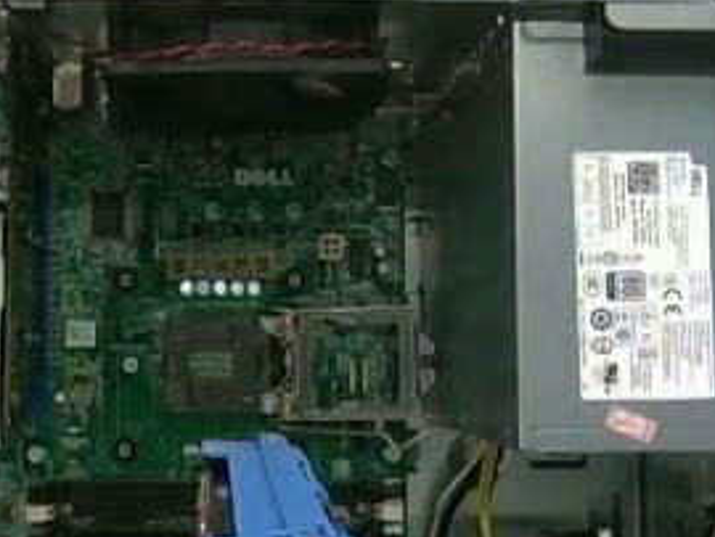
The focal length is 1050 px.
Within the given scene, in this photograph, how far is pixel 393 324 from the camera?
47.3cm

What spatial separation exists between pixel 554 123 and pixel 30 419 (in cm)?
25.5

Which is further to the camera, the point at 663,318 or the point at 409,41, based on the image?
the point at 409,41

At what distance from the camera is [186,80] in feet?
1.11

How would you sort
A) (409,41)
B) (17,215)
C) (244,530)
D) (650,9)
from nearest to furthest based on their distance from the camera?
(244,530), (650,9), (409,41), (17,215)

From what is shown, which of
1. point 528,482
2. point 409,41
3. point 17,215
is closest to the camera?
point 409,41

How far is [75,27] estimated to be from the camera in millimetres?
334

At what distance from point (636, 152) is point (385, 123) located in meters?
0.16

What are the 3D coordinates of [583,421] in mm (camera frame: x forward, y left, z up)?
(336, -69, -48)

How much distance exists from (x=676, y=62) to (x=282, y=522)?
0.23 meters

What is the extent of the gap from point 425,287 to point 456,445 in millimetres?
74

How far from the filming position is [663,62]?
346mm

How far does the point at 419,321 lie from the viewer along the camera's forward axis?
0.46m

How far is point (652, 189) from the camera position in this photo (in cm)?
34.5

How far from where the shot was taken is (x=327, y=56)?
0.33m

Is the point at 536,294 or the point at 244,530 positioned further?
the point at 536,294

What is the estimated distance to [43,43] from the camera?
1.324 feet

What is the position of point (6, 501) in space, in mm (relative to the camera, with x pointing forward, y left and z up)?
(443, 153, -102)

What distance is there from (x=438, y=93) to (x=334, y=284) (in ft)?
0.32

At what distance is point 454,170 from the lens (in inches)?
16.61

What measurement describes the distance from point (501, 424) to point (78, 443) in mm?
198

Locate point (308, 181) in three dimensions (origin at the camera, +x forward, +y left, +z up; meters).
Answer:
(0.474, 0.023, 0.039)

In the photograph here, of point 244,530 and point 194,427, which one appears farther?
point 194,427
